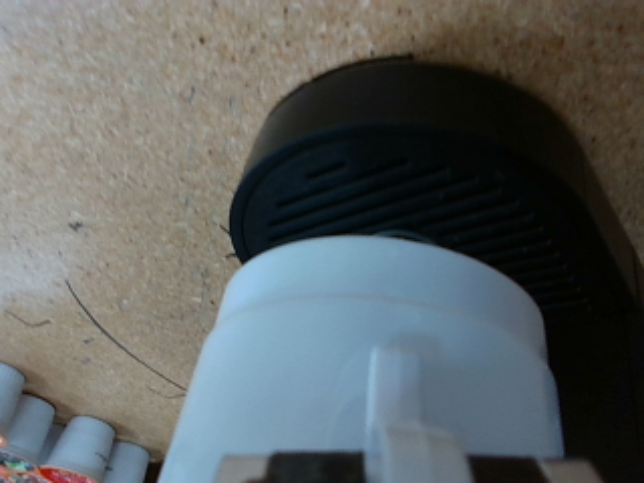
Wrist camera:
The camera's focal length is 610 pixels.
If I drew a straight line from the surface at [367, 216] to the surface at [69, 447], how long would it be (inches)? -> About 14.5 inches.
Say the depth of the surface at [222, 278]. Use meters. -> About 0.288 meters.
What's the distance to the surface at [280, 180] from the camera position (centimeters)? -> About 18.4 centimeters.
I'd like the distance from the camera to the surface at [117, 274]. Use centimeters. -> About 30.3 centimeters.
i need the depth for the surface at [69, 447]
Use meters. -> About 0.454 meters.
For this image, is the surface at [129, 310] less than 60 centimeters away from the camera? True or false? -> True.
